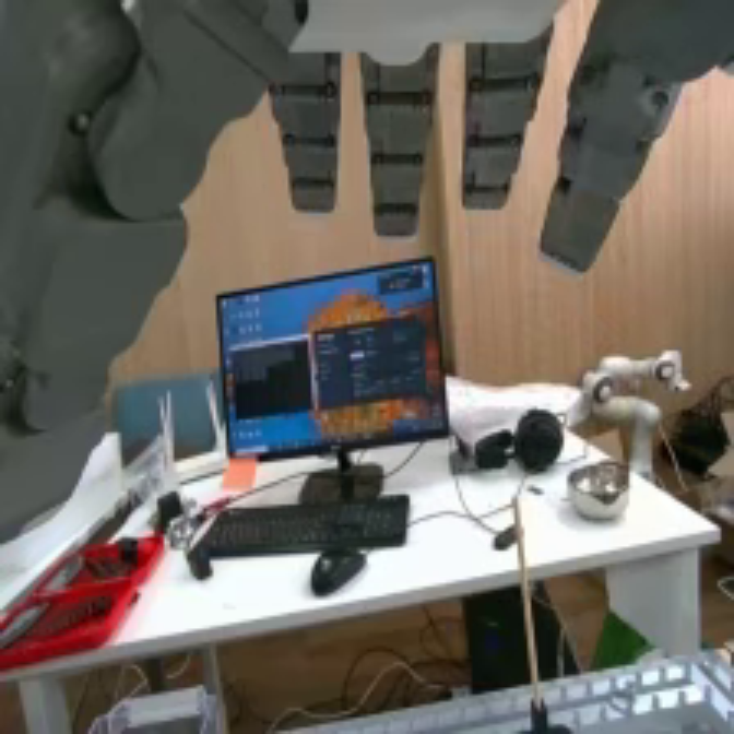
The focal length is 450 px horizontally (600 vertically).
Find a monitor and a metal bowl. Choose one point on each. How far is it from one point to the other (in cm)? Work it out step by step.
Monitor: at (342, 362), depth ≈ 109.0 cm
Metal bowl: at (598, 489), depth ≈ 83.3 cm
Gap in the image plane ≈ 52.5 cm
Depth gap = 109.0 - 83.3 = 25.7 cm
Straight-line distance = sqrt(gap in the image plane^2 + depth gap^2) = sqrt(52.5^2 + 25.7^2) = 58.5 cm
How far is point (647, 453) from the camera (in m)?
2.558
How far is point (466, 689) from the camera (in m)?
1.510
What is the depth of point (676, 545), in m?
0.744
